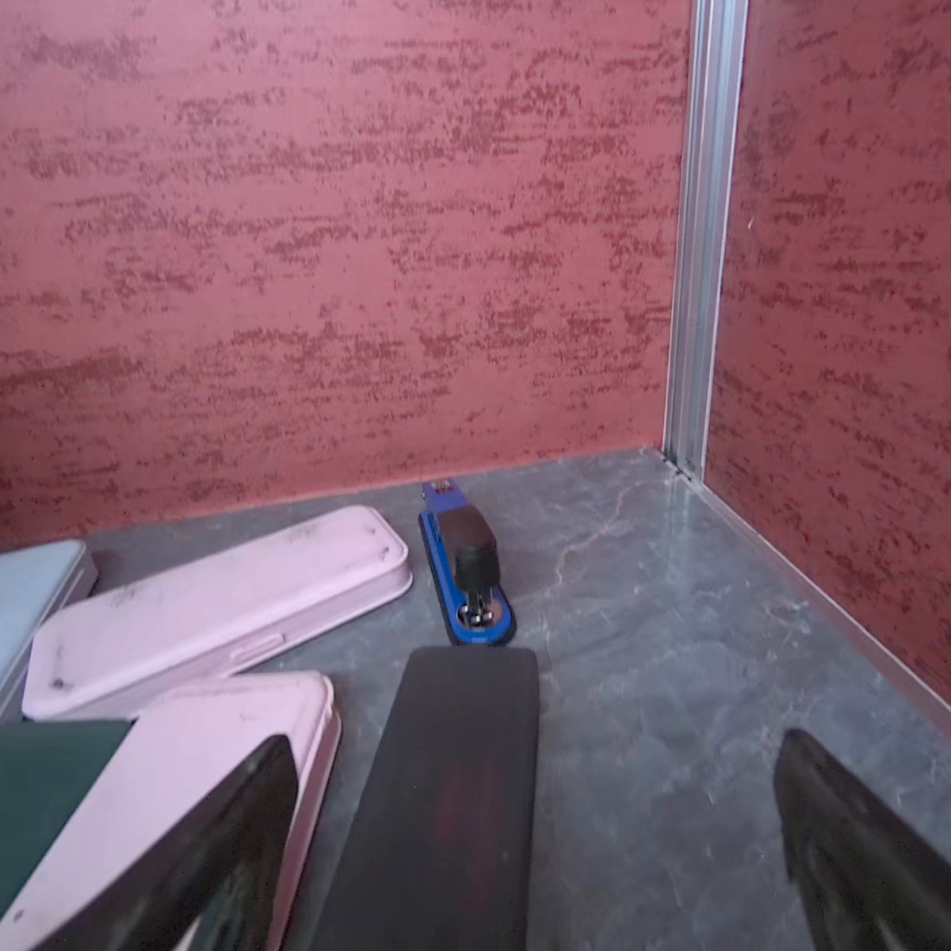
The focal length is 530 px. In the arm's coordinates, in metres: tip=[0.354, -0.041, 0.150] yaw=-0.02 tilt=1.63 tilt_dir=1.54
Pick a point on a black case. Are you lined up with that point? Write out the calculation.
Black case: at (449, 789)
Going straight down, the gripper lands: below the picture
Offset right in the picture: about -0.042 m
Offset up in the picture: about 0.083 m
Picture right, in the arm's axes = (cos(yaw), sin(yaw)) = (cos(-0.02), sin(-0.02)) = (1.000, -0.020)
Picture up, in the arm's axes = (-sin(yaw), cos(yaw)) = (0.020, 1.000)
Move = offset right * picture right + offset up * picture up = -0.042 * (1.000, -0.020) + 0.083 * (0.020, 1.000) = (-0.040, 0.084) m
New position = tip + move = (0.354, -0.041) + (-0.040, 0.084) = (0.314, 0.043) m
Length of the move = sqrt((-0.040)^2 + 0.084^2) = 0.093 m
Lined up (within 0.02 m)? 0.093 >= 0.02, so no
